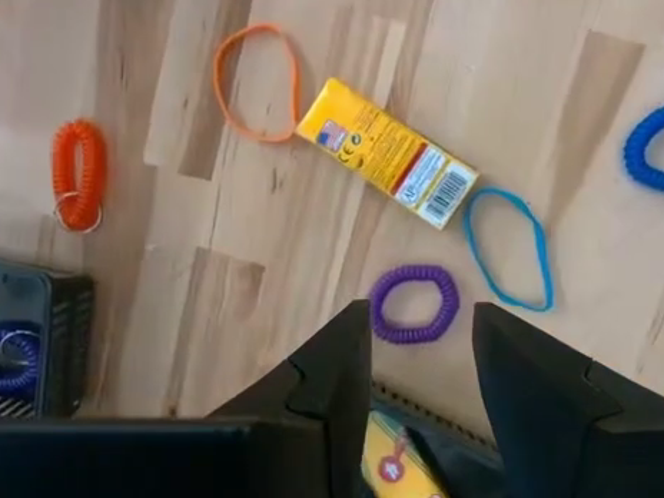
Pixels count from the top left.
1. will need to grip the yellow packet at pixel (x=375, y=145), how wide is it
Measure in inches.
1.4 inches.
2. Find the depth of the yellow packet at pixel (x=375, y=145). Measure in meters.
0.246 meters.
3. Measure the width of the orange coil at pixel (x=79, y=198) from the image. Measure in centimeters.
3.0 centimeters.
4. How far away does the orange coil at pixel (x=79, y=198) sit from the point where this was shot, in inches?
10.6 inches.
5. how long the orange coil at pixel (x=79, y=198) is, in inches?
2.5 inches.
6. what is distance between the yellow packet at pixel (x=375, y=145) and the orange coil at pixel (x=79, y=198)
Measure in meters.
0.177 meters.
